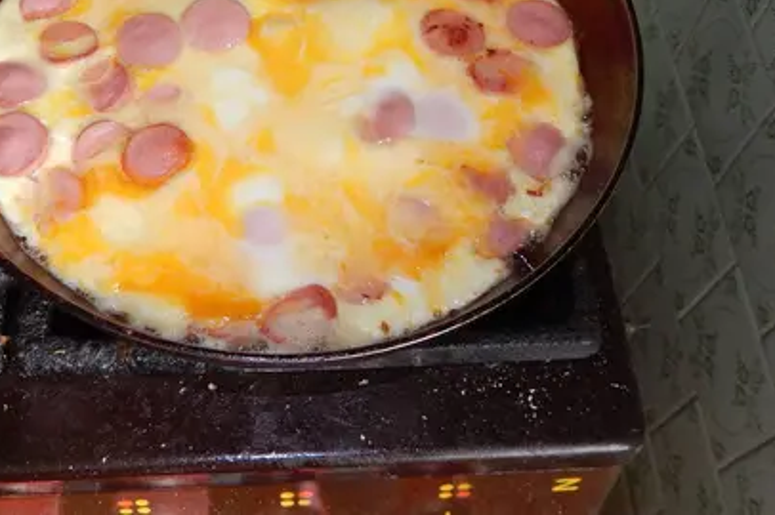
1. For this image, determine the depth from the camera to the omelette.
The camera sees the omelette at a depth of 57.6 centimetres.
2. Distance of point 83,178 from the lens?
The distance between the camera and point 83,178 comes out to 55.9 centimetres.
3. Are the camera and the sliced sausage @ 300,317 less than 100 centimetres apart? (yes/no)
Yes
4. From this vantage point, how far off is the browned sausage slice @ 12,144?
The camera sees the browned sausage slice @ 12,144 at a depth of 56.2 centimetres.
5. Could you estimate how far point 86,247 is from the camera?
From the viewpoint of this photo, point 86,247 is 54.3 centimetres away.
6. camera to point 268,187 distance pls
The depth of point 268,187 is 55.8 centimetres.
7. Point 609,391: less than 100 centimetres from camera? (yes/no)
Yes
